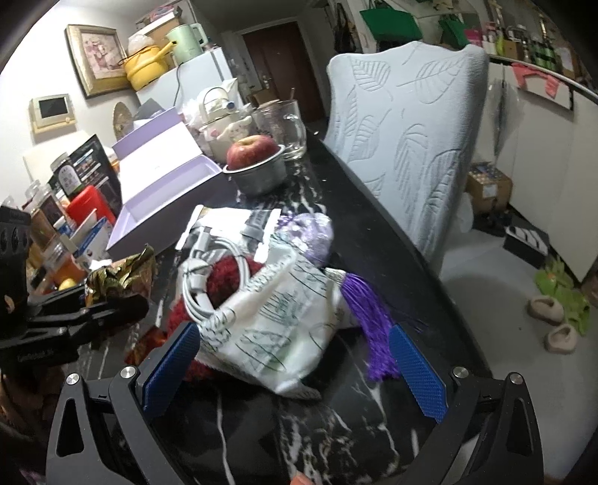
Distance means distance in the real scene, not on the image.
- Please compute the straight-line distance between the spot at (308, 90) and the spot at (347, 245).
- approx. 3.976 meters
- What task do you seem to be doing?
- Possibly picking up or sorting tabletop items
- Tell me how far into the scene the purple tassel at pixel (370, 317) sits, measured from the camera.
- approx. 0.142 meters
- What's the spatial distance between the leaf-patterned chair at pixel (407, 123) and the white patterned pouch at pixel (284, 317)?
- approx. 0.367 meters
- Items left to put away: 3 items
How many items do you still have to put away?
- 3 items
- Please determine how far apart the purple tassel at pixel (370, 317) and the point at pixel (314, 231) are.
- approx. 0.076 meters
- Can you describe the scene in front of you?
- I'm looking along a dark, marble-patterned table crowded with household items, including a pile of soft things, a cable, an open box and jars. A chair with a pale leaf-patterned cover stands beside it. Further back are a brown door, a framed picture and a counter with bottles.
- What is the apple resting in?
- The apple is resting in a small grey bowl.
